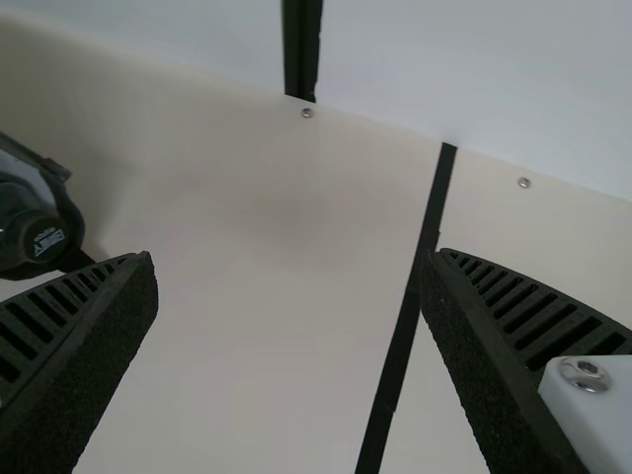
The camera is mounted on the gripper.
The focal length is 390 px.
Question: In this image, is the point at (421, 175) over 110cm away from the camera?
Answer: no

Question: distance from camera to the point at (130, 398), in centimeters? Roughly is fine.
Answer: 31cm

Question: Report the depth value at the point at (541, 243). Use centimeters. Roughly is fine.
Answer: 40cm

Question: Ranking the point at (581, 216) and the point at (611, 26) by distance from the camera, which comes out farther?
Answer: the point at (581, 216)

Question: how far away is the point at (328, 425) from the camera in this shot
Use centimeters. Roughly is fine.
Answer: 32cm

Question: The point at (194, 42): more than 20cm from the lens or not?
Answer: yes

